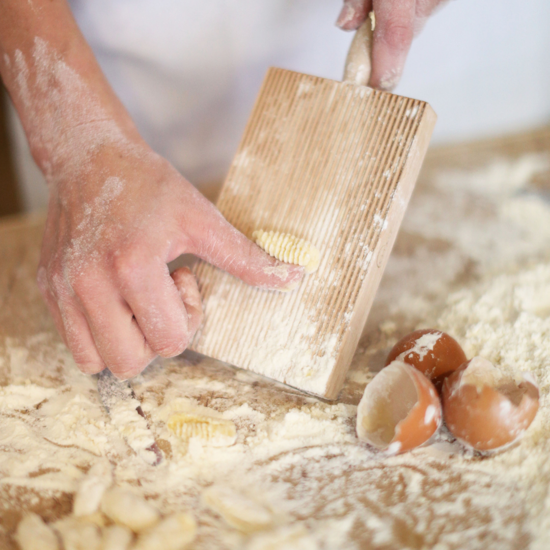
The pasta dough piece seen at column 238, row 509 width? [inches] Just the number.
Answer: 0.5
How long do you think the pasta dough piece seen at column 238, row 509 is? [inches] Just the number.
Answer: 1.2
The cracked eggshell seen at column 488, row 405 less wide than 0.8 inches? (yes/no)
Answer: no
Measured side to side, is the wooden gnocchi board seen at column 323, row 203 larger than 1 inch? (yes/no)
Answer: yes
